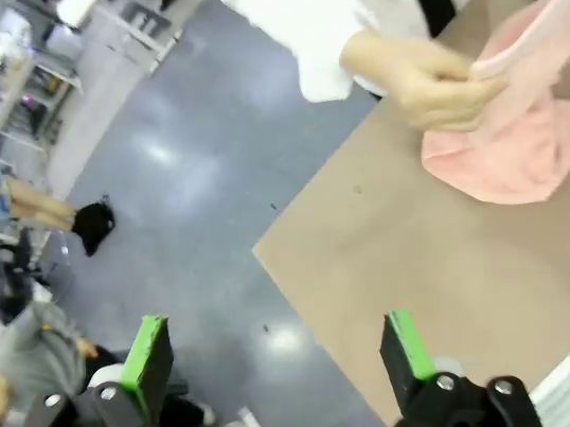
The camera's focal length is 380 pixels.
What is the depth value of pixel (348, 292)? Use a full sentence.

In camera coordinates, pixel (348, 292) has a depth of 70.6 cm.

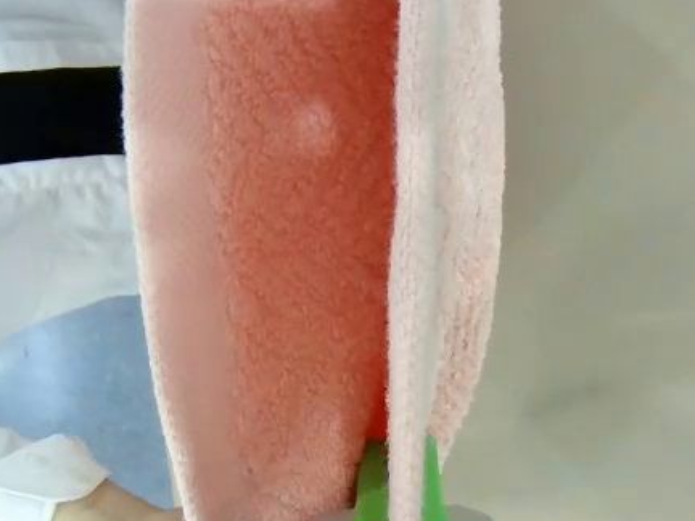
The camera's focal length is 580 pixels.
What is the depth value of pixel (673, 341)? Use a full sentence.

In camera coordinates, pixel (673, 341) has a depth of 45.4 cm.

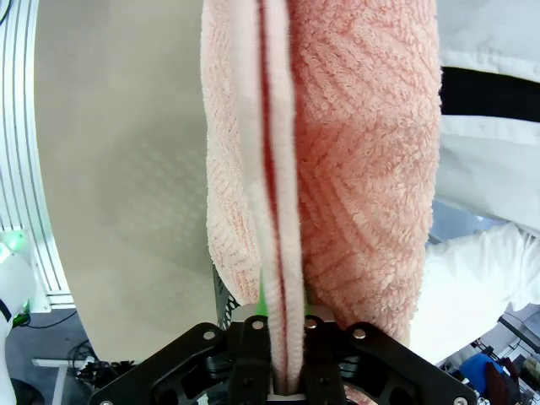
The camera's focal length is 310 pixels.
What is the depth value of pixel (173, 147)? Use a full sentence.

In camera coordinates, pixel (173, 147) has a depth of 49.0 cm.

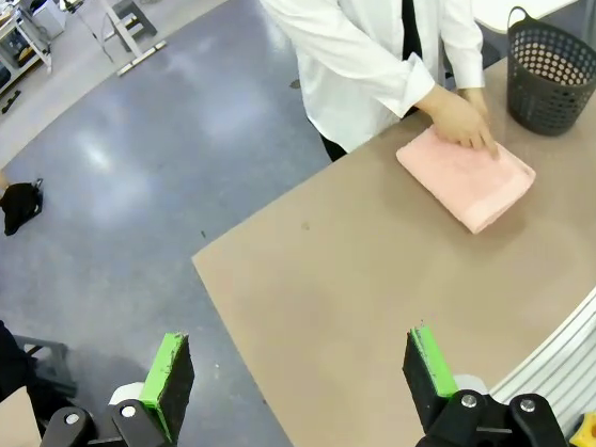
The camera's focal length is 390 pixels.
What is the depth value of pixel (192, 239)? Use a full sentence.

In camera coordinates, pixel (192, 239) has a depth of 195.0 cm.

